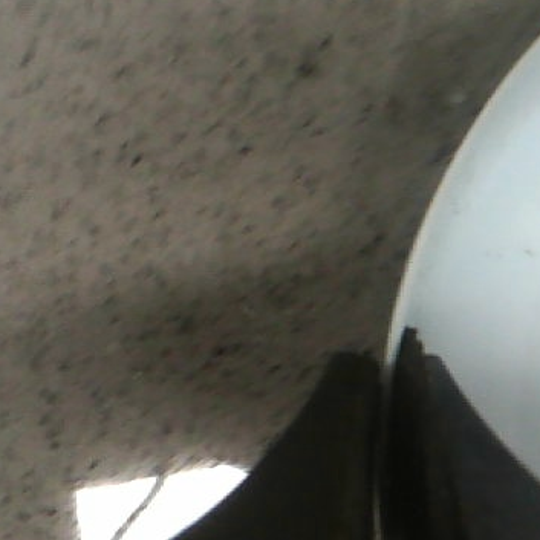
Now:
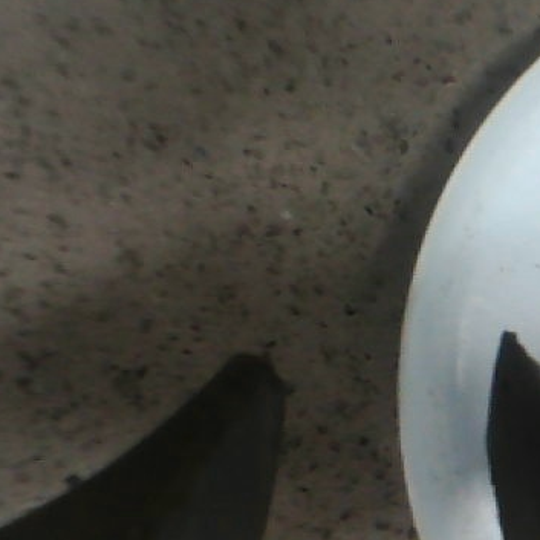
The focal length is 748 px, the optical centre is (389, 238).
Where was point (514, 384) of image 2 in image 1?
on the gripper
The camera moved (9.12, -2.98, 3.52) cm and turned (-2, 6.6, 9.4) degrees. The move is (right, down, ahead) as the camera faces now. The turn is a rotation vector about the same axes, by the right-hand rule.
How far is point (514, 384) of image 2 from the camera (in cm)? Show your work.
Match in image 1: it moves with the camera, so can't triangulate
Depth ~ 12.3 cm
